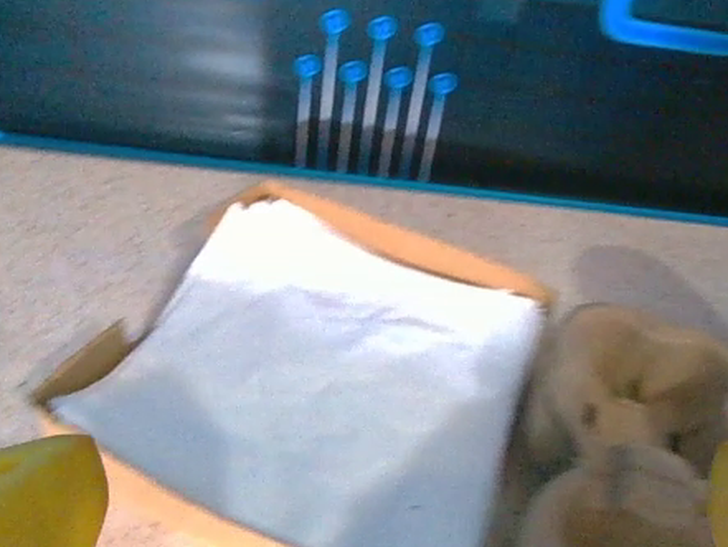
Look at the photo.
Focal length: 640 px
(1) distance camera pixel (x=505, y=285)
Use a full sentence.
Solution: The z-distance from the camera to pixel (x=505, y=285) is 40.7 cm.
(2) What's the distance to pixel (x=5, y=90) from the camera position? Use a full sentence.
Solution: In camera coordinates, pixel (x=5, y=90) has a depth of 53.4 cm.
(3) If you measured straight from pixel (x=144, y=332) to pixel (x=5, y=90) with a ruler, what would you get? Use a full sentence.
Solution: As the crow flies, pixel (x=144, y=332) to pixel (x=5, y=90) is 30.0 cm.
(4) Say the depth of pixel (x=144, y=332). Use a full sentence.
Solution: The scene depth at pixel (x=144, y=332) is 37.3 cm.
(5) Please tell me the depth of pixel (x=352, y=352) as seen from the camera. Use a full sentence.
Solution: From the lens, pixel (x=352, y=352) is about 36.8 cm away.
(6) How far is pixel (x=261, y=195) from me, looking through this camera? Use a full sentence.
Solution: By my estimate, pixel (x=261, y=195) is 43.9 cm from the camera.
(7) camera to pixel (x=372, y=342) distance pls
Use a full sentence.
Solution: Seen from the camera, pixel (x=372, y=342) lies at a depth of 37.4 cm.
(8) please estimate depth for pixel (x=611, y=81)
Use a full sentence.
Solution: By my estimate, pixel (x=611, y=81) is 50.9 cm from the camera.
